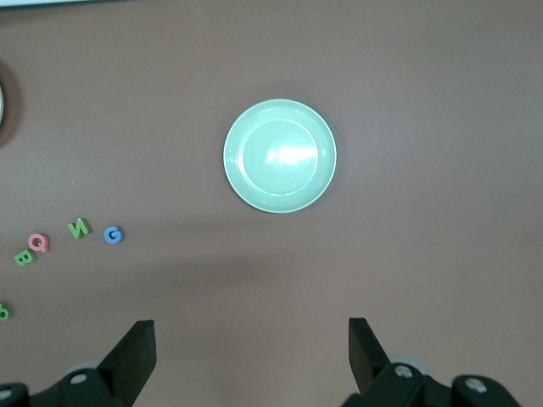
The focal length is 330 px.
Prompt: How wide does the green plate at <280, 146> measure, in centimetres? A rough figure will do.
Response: Approximately 20 cm.

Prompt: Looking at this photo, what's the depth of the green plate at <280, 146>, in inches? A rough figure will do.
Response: 23 in, roughly.

